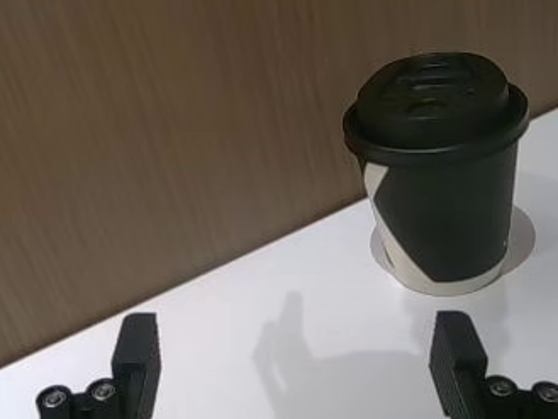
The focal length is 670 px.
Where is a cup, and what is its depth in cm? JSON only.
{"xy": [436, 121], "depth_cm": 29.5}
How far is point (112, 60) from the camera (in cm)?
34.9
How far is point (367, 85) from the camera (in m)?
0.340
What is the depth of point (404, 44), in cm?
42.7
